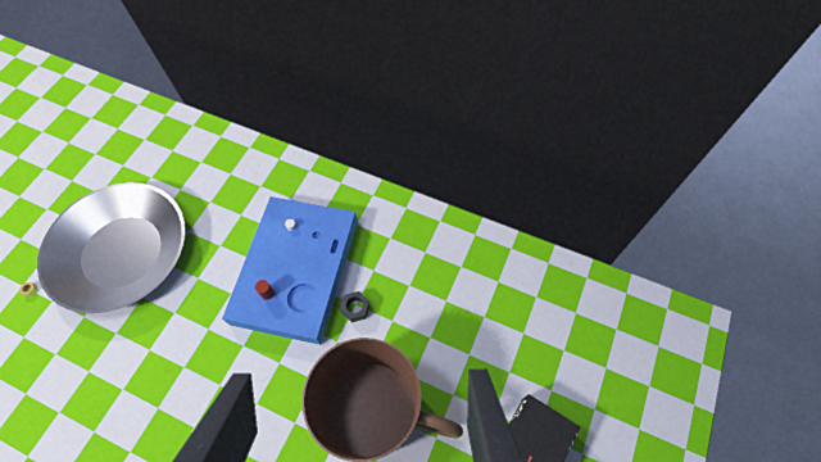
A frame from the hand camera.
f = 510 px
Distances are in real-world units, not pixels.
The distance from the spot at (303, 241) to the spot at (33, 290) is 11.1 inches.
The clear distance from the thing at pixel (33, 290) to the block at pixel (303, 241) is 8.2 inches.
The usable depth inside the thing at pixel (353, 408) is 2.8 inches.
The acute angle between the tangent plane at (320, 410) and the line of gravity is 6°.
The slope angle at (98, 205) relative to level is 33°.
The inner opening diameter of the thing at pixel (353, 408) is 3.6 inches.
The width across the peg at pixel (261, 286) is 0.5 inches.
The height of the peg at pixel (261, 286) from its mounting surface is 0.8 inches.
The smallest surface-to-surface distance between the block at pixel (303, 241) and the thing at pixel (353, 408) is 1.4 inches.
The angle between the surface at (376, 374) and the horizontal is 0°.
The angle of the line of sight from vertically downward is 27°.
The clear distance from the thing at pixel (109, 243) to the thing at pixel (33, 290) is 0.8 inches.
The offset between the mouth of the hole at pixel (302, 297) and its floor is 0.2 inches.
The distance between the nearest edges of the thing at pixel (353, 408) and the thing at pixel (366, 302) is 1.6 inches.
